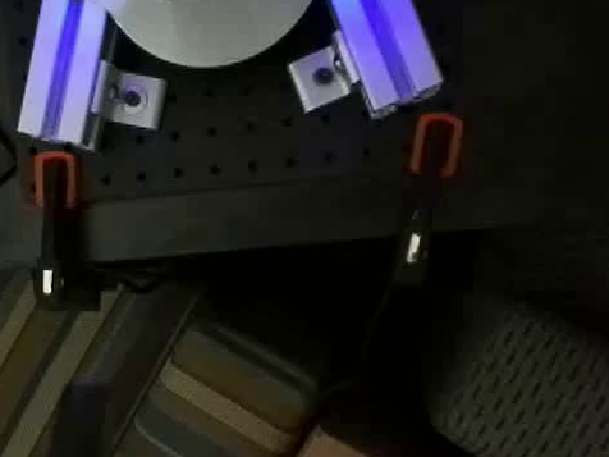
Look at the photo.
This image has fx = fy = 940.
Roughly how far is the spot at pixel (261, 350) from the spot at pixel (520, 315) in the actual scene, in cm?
Around 20.3 cm, point to point.
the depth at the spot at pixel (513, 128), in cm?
I'd estimate 52.5 cm.
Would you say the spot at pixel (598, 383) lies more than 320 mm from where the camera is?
Yes.
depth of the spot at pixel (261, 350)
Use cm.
Somewhere near 76.6 cm.
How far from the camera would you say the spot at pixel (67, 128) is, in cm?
Its depth is about 50.0 cm.
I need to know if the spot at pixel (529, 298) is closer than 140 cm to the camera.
Yes.
